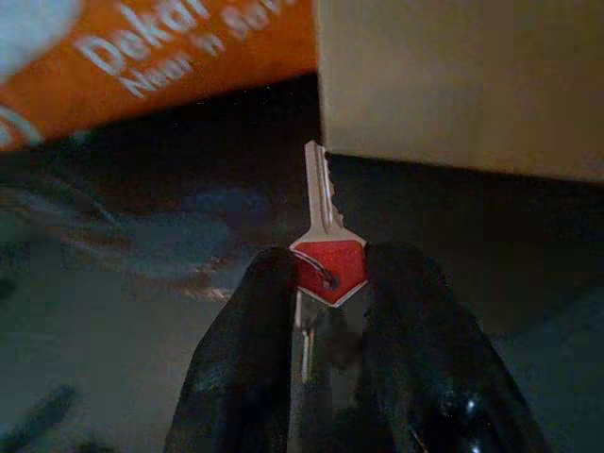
| measured distance the point at (309, 268) to the point at (86, 390) (meters) | 0.107 |
| the point at (241, 68) depth (from camera) (meters) | 0.178 |
| camera range to the key (meters) | 0.103 |
